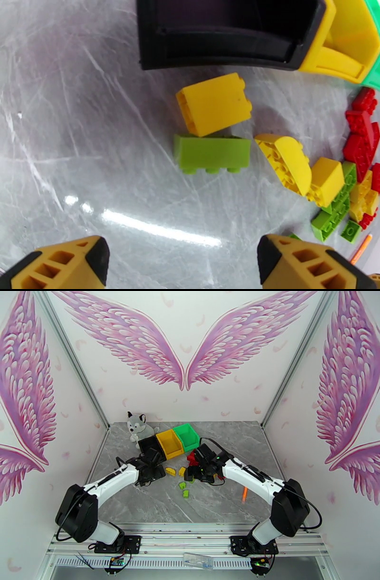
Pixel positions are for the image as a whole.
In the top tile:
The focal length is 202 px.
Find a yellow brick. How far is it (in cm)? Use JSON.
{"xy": [214, 103], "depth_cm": 12.0}
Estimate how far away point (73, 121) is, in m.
0.134
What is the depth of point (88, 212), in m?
0.146
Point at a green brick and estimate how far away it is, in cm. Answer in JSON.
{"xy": [213, 153], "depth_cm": 12.5}
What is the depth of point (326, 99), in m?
0.176
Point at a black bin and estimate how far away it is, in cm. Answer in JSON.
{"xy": [228, 33], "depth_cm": 10.3}
